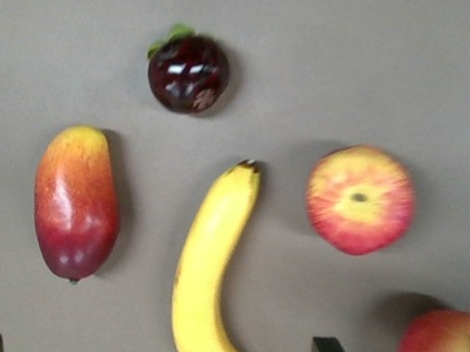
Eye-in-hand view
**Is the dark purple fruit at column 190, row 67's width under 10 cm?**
Yes.

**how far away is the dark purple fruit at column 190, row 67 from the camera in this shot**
36.8 cm.

